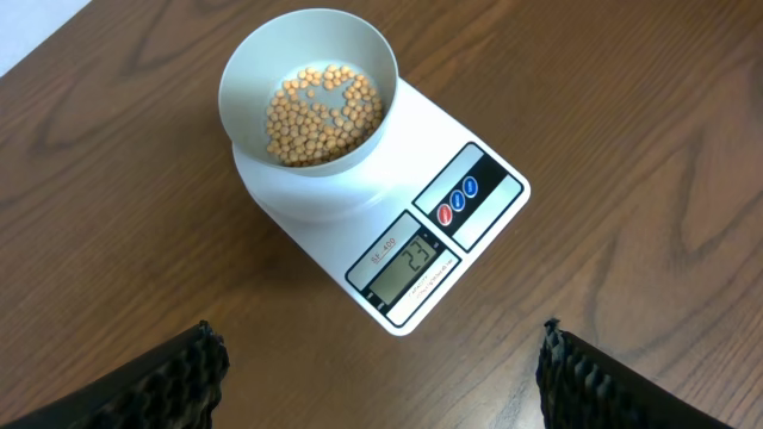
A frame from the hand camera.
Prompt: The bowl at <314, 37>: how far in front of the fingers, along the direction the hand points? Measure in centimetres.
Response: About 23.5 centimetres.

Prompt: What left-right and up-down translation of the end effector aligns it with the bowl, leaving depth alone? Measure in centimetres.
Response: Move 5.1 centimetres left and 6.4 centimetres up.

Prompt: How far does the TCP still need to travel forward to reach the level of the scale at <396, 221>? Measure in centimetres.
Response: Roughly 18.5 centimetres.

Prompt: Whether the round blue button at <457, 197> is to the gripper's right.
Response: Yes

